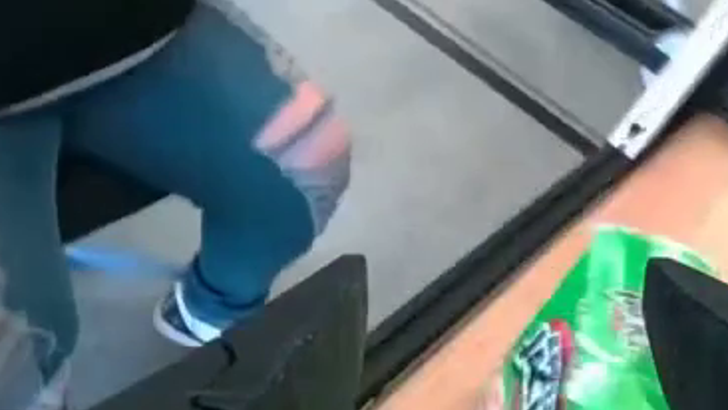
Input: Tell me the distance from the viewpoint to the box at [585, 389].
A) 0.328 metres
B) 0.156 metres
C) 0.687 metres
Output: B) 0.156 metres
Input: what is distance of point [207, 34] to the camera
A) 0.691 metres
B) 0.425 metres
Output: A) 0.691 metres
Input: Point [613, 146] vs point [583, 359], which is nearer the lens?
A) point [583, 359]
B) point [613, 146]
Output: A) point [583, 359]
Input: the depth at point [418, 297]?
A) 0.088 metres
B) 0.165 metres
C) 0.313 metres
Output: C) 0.313 metres
Input: Which one is closer up, point [359, 96] or point [663, 42]?
A) point [359, 96]
B) point [663, 42]
Output: B) point [663, 42]
Input: Distance, point [504, 160] to the box at [585, 389]?
A) 2.441 metres
B) 0.850 metres
C) 0.501 metres
D) 1.440 metres
Output: D) 1.440 metres
